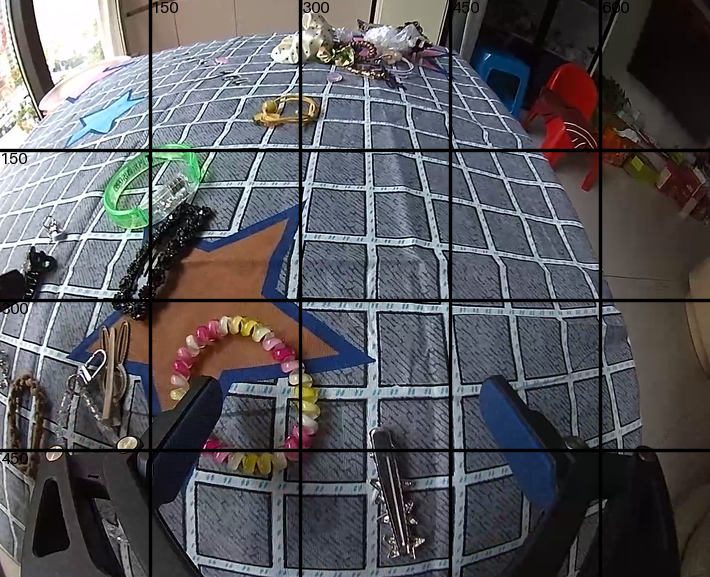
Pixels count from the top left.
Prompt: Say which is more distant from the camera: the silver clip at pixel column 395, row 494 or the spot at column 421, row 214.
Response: the spot at column 421, row 214

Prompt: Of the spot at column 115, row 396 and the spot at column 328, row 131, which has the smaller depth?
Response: the spot at column 115, row 396

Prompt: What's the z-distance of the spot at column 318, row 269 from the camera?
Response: 0.156 metres

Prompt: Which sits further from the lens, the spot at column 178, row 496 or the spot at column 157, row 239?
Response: the spot at column 157, row 239

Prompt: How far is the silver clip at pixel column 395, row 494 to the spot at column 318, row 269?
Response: 0.113 metres

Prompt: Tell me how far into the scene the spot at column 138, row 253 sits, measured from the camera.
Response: 0.141 metres

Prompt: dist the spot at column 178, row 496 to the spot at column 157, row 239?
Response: 0.137 metres

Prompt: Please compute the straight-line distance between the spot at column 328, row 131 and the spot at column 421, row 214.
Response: 0.108 metres

